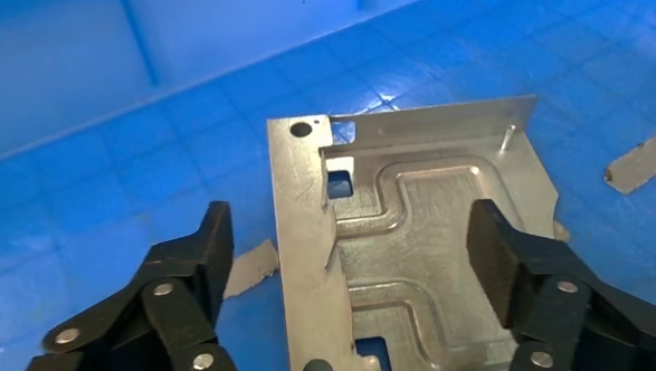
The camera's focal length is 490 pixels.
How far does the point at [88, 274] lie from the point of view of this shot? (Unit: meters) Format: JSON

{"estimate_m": 0.267}

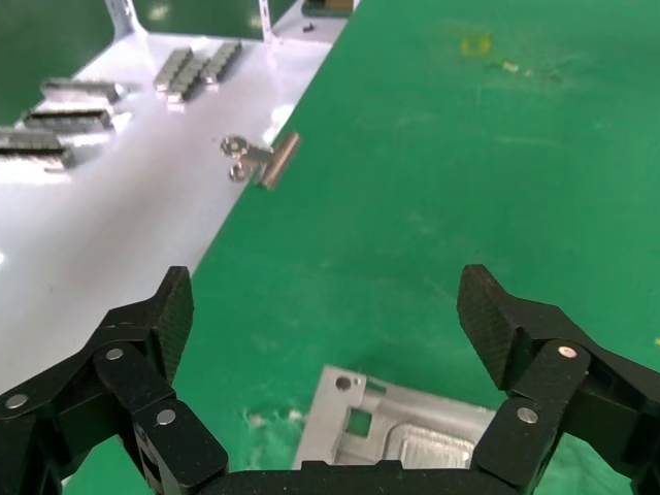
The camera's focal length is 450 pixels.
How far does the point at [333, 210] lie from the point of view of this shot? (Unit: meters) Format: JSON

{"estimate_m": 0.350}

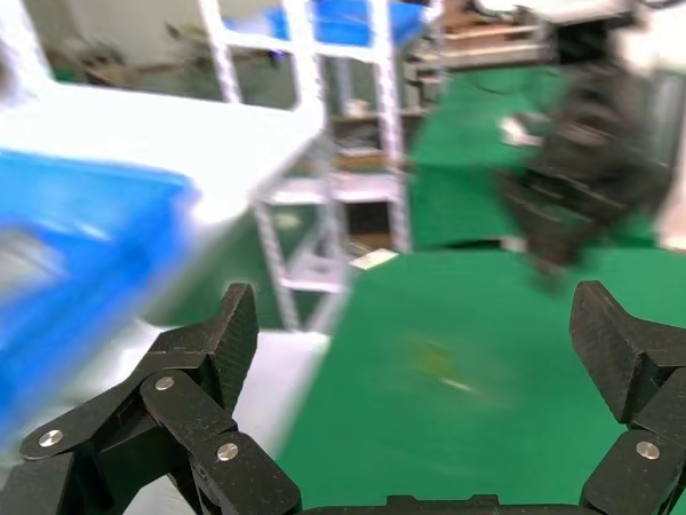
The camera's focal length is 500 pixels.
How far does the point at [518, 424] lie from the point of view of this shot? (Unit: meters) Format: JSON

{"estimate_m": 0.536}

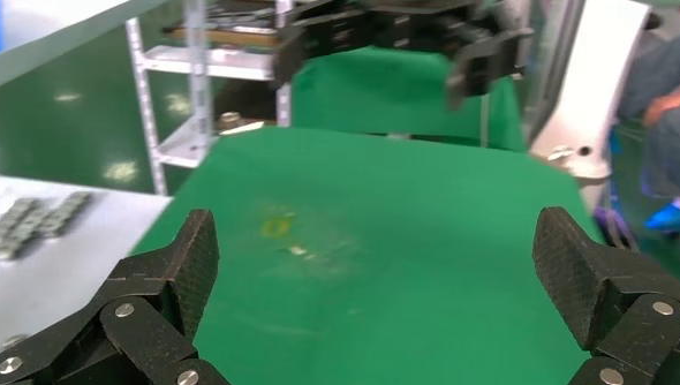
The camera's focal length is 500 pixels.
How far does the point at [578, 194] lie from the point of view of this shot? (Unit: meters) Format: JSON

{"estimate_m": 0.735}

